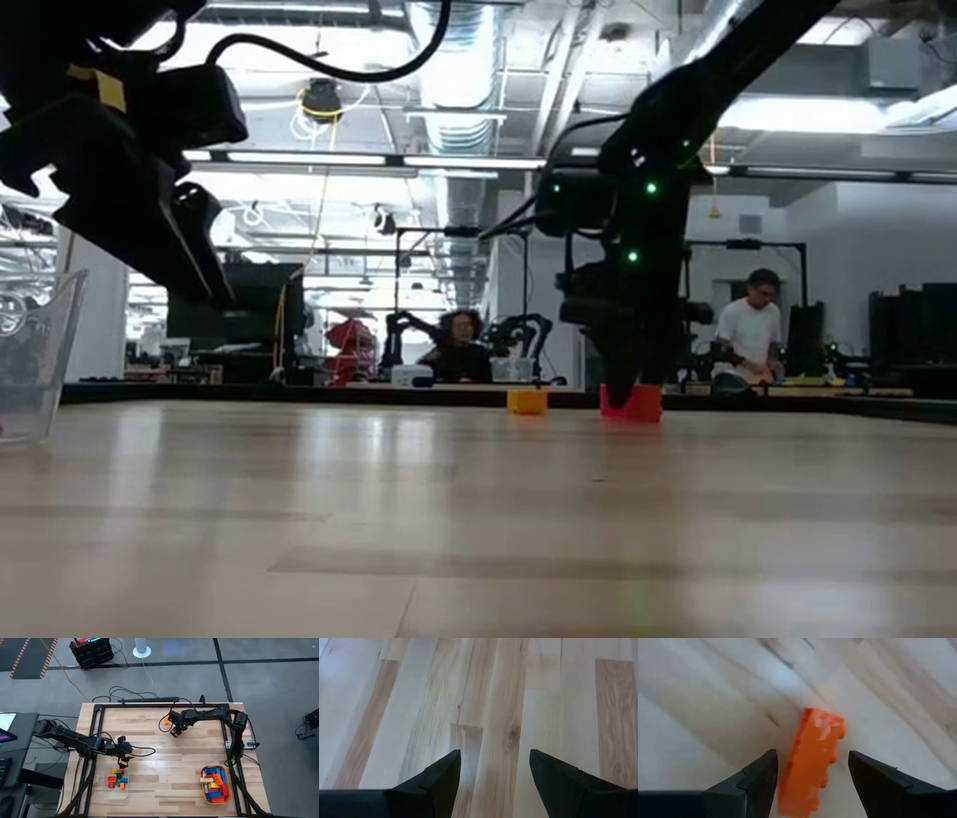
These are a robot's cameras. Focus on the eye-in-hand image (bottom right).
The red-orange block @ column 811, row 765 lies at roughly nine centimetres from the camera.
